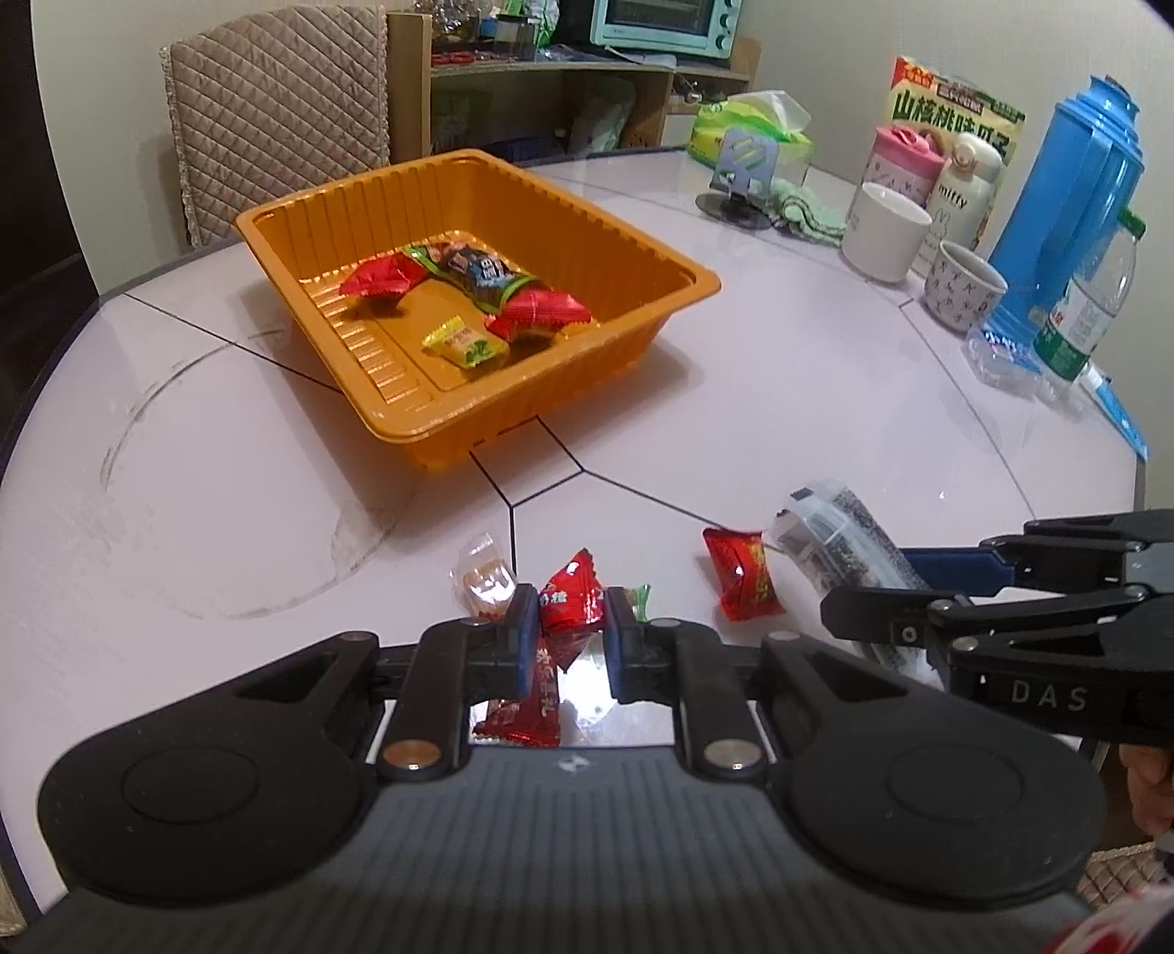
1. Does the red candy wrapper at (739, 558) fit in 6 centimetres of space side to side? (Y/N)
Y
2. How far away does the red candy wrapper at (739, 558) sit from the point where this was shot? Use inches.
approx. 9.5 inches
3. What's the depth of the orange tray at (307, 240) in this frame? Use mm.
approx. 355 millimetres
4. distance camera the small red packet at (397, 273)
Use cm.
approx. 33.5 centimetres
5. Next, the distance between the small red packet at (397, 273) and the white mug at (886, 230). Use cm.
approx. 45.4 centimetres
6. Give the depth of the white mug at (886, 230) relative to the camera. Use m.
approx. 0.444 metres
